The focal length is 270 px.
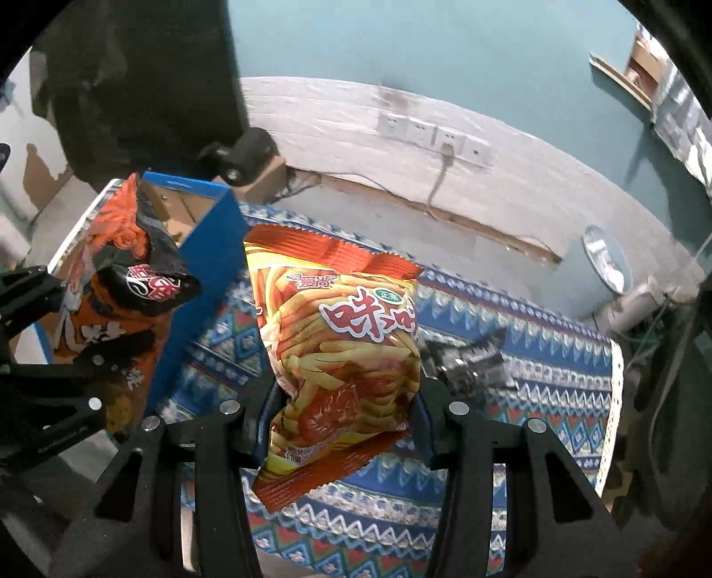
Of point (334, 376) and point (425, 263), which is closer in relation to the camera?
point (334, 376)

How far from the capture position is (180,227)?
0.402 m

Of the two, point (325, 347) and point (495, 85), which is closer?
point (325, 347)

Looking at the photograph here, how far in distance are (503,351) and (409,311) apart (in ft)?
0.952

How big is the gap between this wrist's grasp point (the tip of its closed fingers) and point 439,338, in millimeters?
223

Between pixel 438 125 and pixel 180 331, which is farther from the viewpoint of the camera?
pixel 438 125

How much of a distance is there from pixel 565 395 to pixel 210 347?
467mm

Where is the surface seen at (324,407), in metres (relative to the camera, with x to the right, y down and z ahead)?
(-0.007, 0.040, 0.086)

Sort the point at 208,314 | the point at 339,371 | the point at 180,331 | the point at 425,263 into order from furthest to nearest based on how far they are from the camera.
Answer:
the point at 425,263 → the point at 208,314 → the point at 180,331 → the point at 339,371

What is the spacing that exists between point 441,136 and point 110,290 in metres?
0.815

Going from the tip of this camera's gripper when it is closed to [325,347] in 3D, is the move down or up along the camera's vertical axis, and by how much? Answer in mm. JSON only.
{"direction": "up", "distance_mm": 18}

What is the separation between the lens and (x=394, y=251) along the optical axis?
35.5cm

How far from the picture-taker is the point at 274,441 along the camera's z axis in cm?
8.5

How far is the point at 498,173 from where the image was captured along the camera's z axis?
675 mm

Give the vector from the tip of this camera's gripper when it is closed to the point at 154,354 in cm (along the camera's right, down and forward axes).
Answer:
(-12.1, 0.5, 1.0)

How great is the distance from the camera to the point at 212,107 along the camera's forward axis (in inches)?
26.23

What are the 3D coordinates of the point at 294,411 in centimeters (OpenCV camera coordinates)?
(-1.7, 4.2, 8.5)

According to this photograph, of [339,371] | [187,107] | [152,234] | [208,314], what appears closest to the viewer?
[339,371]

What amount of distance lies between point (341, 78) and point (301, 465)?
85.1 cm

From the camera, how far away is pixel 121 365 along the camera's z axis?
0.112 meters

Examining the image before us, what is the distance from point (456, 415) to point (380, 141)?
853mm

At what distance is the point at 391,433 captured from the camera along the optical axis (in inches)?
3.96

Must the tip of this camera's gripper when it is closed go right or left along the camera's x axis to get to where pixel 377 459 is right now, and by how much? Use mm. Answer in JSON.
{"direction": "right", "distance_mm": 34}

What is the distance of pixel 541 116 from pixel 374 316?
30.32 inches

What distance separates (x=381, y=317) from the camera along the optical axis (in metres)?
0.090

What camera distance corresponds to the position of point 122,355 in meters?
0.114

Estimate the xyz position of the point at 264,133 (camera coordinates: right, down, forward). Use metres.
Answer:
(-0.287, -0.555, 0.848)
